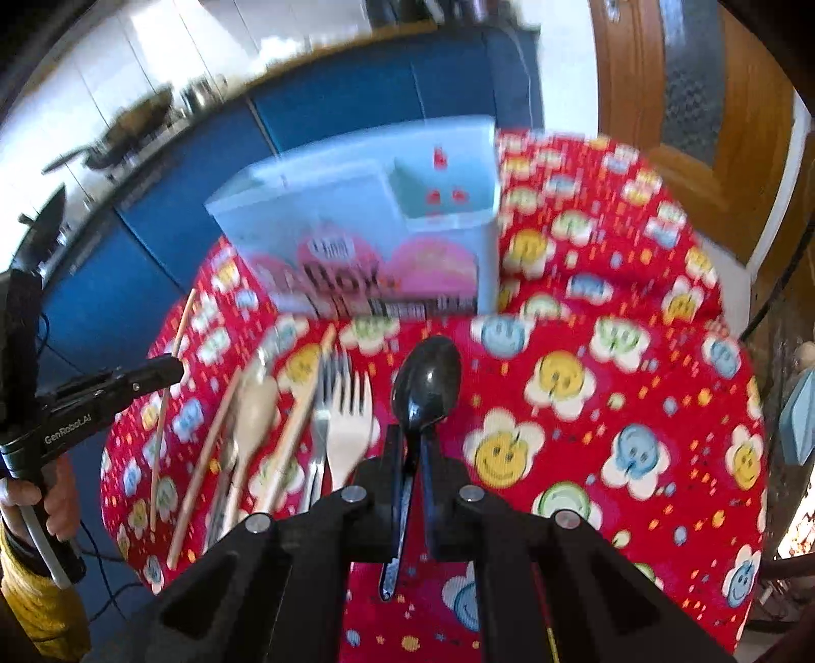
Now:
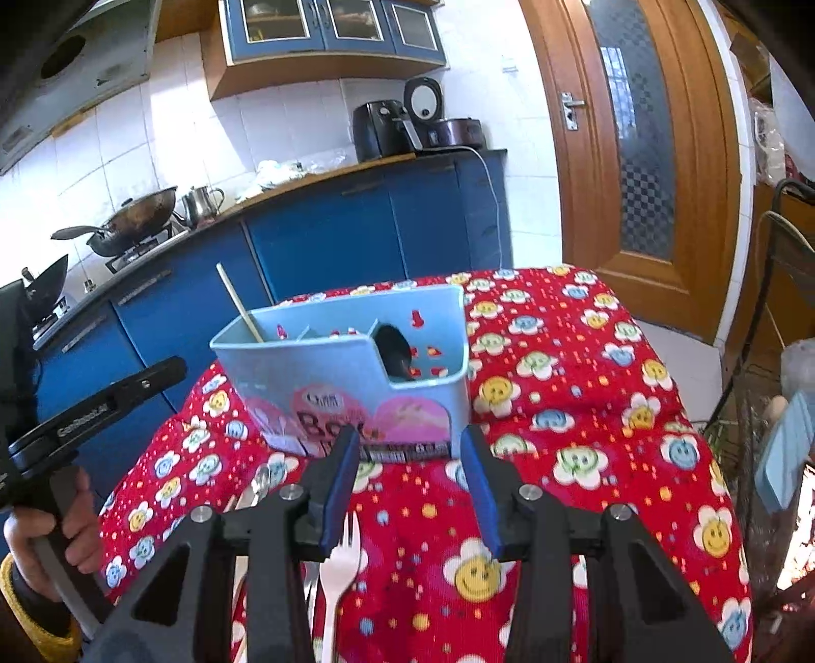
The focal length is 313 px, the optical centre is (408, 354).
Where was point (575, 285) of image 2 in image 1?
[616, 156]
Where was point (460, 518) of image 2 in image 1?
[485, 385]
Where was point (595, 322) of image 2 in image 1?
[637, 196]
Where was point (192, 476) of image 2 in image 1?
[201, 356]
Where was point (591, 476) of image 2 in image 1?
[631, 355]
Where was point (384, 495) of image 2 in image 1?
[401, 356]
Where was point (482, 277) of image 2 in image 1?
[513, 133]
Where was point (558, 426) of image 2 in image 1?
[594, 296]
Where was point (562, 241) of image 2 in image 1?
[599, 124]
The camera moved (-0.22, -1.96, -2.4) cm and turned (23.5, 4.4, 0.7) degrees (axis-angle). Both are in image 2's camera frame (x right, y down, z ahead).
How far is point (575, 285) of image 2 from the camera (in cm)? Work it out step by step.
In image 1: (616, 156)
Lens distortion: too large to triangulate
Estimated depth ≈ 38.7 cm
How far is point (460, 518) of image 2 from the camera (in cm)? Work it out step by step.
In image 1: (485, 385)
Lens distortion: too large to triangulate
Estimated depth ≈ 17.4 cm
